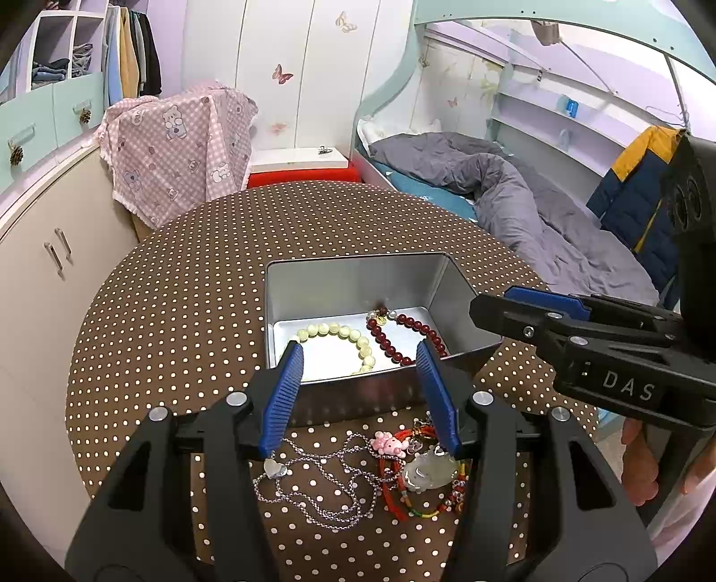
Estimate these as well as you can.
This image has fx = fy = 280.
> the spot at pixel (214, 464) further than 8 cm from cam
no
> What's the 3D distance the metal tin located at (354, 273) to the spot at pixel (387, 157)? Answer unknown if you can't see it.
134 cm
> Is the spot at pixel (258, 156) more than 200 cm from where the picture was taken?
no
